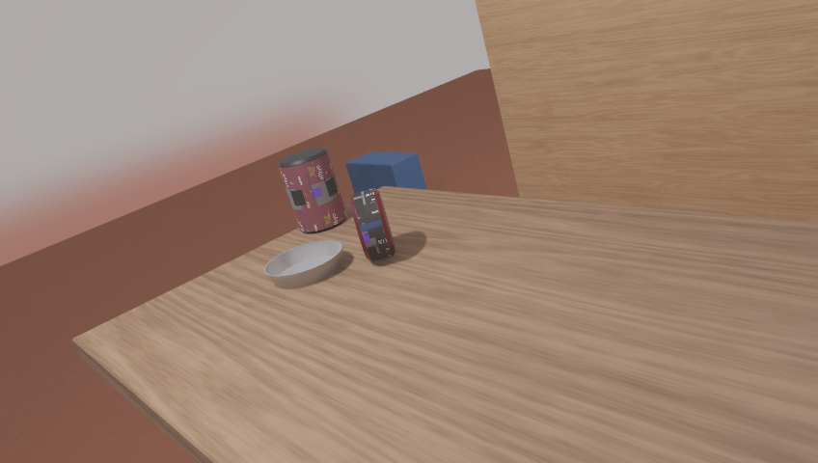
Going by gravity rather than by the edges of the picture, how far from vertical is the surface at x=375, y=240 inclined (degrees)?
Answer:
~8 deg
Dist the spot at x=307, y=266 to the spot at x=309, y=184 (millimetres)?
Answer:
~149 millimetres
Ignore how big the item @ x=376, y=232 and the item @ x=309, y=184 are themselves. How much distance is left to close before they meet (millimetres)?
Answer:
~134 millimetres
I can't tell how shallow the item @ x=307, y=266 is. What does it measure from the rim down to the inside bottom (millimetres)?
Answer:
~19 millimetres
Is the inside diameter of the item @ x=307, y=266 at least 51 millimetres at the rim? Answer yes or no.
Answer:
yes
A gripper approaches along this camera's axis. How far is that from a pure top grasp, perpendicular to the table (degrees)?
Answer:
~71 deg
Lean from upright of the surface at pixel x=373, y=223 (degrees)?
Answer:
~20 deg
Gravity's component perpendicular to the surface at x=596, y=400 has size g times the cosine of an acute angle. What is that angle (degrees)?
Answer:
~0 deg
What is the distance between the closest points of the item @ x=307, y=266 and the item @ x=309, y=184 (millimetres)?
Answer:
~96 millimetres
